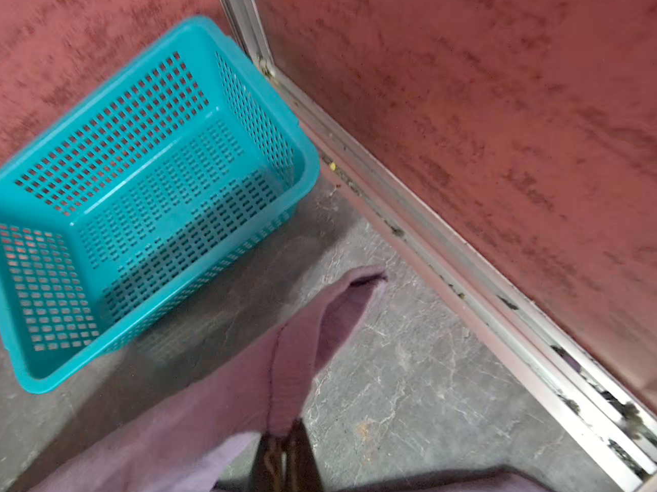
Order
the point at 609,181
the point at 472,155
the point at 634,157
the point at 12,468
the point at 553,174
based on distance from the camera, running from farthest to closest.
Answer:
the point at 12,468
the point at 472,155
the point at 553,174
the point at 609,181
the point at 634,157

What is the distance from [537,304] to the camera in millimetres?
411

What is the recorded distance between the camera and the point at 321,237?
406 mm

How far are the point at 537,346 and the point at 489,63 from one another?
11.06 inches

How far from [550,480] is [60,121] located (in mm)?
600

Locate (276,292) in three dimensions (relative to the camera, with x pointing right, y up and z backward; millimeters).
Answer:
(-63, -50, -393)

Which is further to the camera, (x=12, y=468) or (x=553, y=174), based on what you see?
(x=12, y=468)

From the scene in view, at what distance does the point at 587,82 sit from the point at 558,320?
0.267 metres

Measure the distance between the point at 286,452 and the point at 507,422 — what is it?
1.082ft

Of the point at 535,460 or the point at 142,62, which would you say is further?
the point at 142,62

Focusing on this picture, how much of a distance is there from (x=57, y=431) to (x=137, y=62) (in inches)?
16.70

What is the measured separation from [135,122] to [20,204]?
17.4 centimetres

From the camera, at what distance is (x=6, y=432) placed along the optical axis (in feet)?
1.228

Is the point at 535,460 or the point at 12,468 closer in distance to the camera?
the point at 535,460

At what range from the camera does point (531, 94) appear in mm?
233

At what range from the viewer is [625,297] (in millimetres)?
294

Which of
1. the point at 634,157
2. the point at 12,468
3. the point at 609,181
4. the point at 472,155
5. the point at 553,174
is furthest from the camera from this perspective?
the point at 12,468

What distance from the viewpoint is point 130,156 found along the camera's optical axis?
17.07 inches

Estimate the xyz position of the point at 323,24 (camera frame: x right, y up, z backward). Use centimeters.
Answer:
(-0.8, 21.4, -35.9)

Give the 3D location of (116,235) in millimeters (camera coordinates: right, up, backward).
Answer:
(-289, 14, -430)

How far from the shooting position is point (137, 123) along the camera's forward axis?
413 mm

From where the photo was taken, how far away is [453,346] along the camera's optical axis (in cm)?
36.2

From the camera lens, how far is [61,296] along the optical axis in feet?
1.209
